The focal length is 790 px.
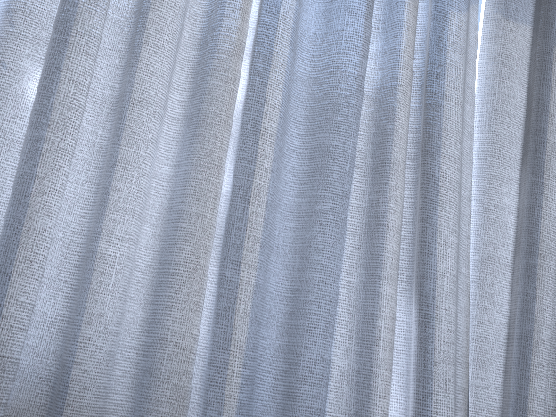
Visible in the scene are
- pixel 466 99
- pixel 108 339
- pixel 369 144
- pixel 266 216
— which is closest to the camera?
pixel 108 339

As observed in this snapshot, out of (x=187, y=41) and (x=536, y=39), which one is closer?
(x=187, y=41)

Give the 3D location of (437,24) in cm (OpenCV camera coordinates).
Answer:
(30, -34, 145)

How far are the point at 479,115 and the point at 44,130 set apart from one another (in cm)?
83

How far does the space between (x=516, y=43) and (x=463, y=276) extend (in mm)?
498

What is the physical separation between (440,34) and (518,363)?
612 millimetres

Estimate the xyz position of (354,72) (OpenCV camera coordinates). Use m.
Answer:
(0.13, -0.24, 1.36)

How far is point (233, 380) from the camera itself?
1.20 metres

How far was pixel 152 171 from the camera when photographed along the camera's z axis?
1.25 m

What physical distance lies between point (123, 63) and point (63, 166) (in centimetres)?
21

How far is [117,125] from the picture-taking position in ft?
3.98

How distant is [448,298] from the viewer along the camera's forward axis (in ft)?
4.44

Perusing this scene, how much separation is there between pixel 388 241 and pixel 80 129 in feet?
1.73

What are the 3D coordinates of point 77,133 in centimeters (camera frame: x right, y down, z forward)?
(-30, -11, 118)

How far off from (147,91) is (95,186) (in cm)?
17

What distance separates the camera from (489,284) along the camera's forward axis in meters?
1.46

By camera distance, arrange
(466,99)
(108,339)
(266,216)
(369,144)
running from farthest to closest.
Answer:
1. (466,99)
2. (369,144)
3. (266,216)
4. (108,339)

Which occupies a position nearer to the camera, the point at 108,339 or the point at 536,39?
the point at 108,339

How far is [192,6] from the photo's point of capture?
1.33 m

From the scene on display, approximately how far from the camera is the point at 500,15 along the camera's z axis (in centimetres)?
158

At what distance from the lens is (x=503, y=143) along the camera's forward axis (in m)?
1.52

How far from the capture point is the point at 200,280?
47.5 inches

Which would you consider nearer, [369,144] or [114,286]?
[114,286]
